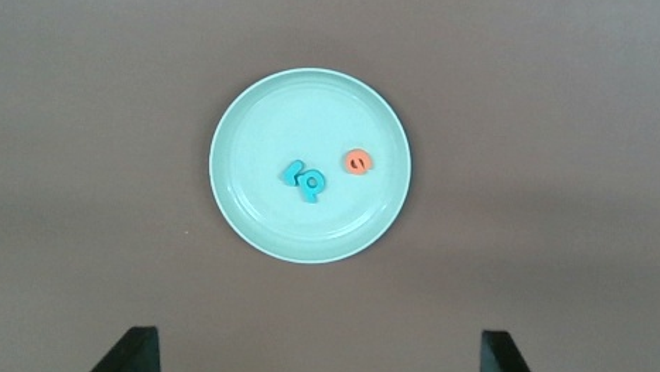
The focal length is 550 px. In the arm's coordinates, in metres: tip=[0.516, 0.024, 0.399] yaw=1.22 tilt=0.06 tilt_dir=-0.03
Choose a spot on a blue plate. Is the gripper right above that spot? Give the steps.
Blue plate: pixel (287, 191)
Where the gripper would land: (339, 136)
Gap right in the image ~ -0.054 m
Gap up in the image ~ -0.057 m
Image right, in the arm's axes = (cos(yaw), sin(yaw)) = (cos(1.22), sin(1.22)) = (0.344, 0.939)
Image up, in the arm's axes = (-sin(yaw), cos(yaw)) = (-0.939, 0.344)
Move = gap right * image right + gap up * image up = -0.054 * (0.344, 0.939) + (-0.057) * (-0.939, 0.344) = (0.035, -0.070) m
Goal = tip + move = (0.516, 0.024) + (0.035, -0.070) = (0.551, -0.046) m
Length of the move = sqrt(0.035**2 + (-0.070)**2) = 0.078 m
Lined up (within 0.02 m)? 0.078 >= 0.02, so no
